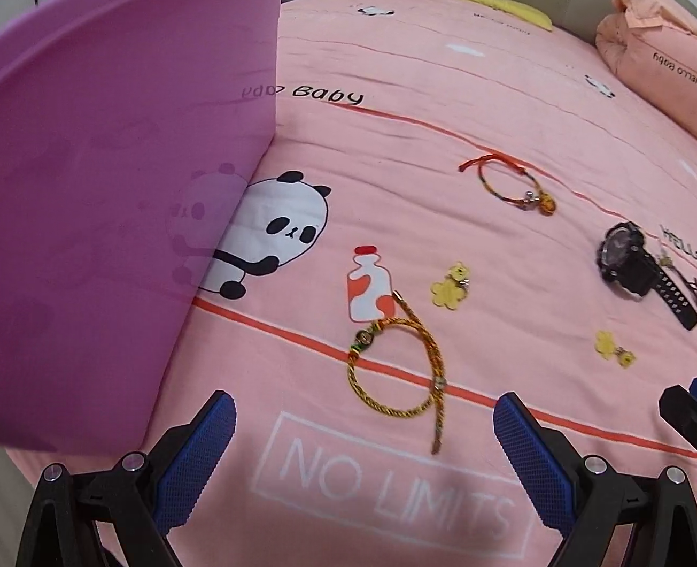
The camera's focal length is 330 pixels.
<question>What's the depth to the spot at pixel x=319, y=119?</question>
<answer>29.9 centimeters.</answer>
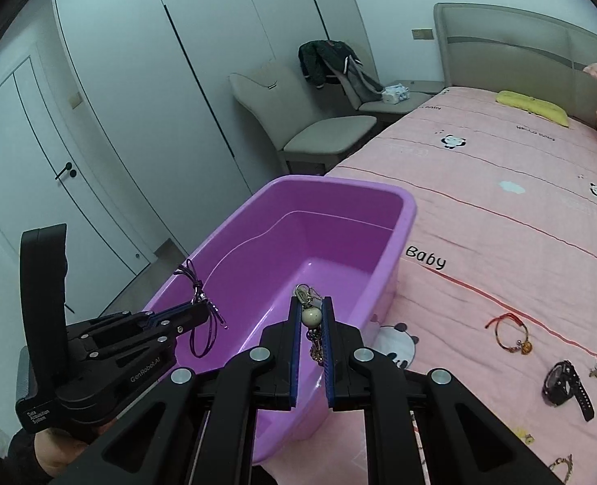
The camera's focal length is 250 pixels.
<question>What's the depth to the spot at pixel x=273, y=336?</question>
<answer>9.2 centimeters.</answer>
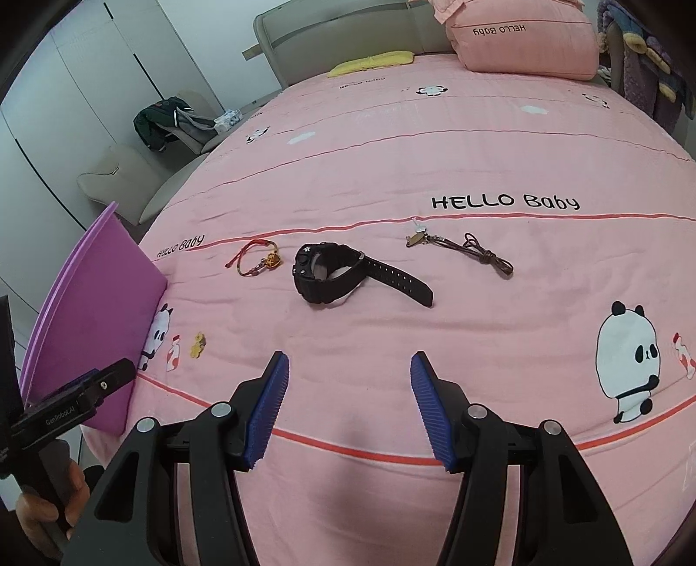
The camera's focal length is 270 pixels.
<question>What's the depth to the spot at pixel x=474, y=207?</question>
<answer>27.3 centimeters.</answer>
